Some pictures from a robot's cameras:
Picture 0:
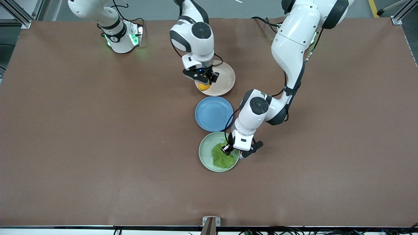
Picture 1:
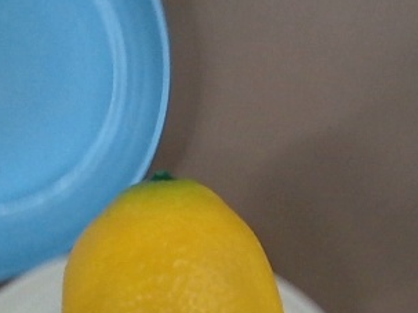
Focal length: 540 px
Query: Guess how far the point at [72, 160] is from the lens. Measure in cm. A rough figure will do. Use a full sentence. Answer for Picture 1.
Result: The z-distance from the camera to the point at [72, 160] is 25 centimetres.
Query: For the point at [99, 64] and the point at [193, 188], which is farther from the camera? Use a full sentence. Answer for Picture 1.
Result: When the point at [99, 64] and the point at [193, 188] are compared by camera distance, the farther is the point at [99, 64].
